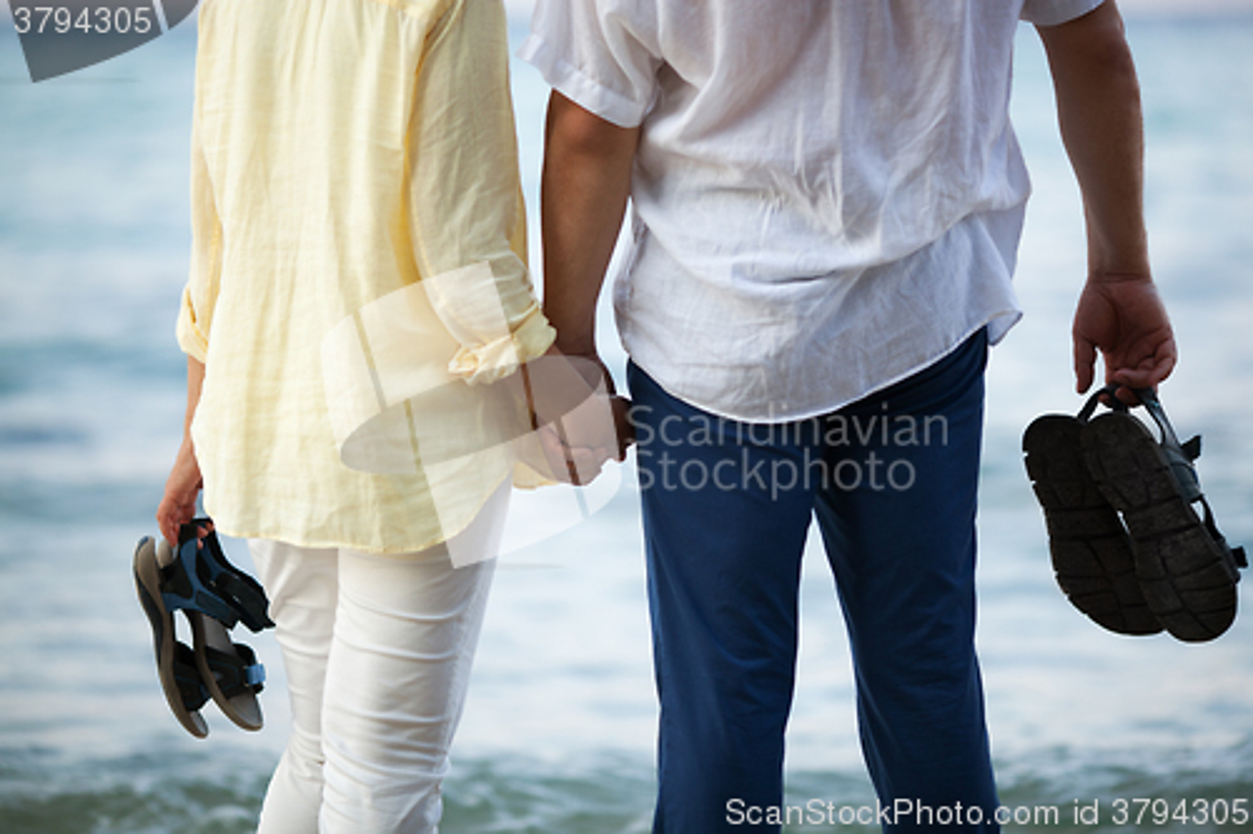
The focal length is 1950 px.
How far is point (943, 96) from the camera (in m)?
1.931
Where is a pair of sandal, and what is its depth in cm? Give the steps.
Position in the image: (1131, 522)
Endpoints: (1068, 417), (1204, 639)
Apparent size = √((1204 − 1068)² + (639 − 417)²) = 260 px
Actual size ≈ 29.4 cm
Depth = focal length × actual size / apparent size = 1950 × 29.4 / 260 = 220.5 cm
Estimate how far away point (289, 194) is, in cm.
197.0
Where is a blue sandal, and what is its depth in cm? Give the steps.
Position in the image: (209, 627)
Endpoints: (184, 527), (241, 727)
Apparent size = √((241 − 184)² + (727 − 527)²) = 208 px
Actual size ≈ 24.1 cm
Depth = focal length × actual size / apparent size = 1950 × 24.1 / 208 = 225.9 cm
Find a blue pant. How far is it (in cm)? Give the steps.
Position in the image: (755, 584)
Endpoints: (775, 830), (830, 414)
Apparent size = √((830 − 775)² + (830 − 414)²) = 420 px
Actual size ≈ 44.5 cm
Depth = focal length × actual size / apparent size = 1950 × 44.5 / 420 = 206.6 cm
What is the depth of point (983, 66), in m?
1.967
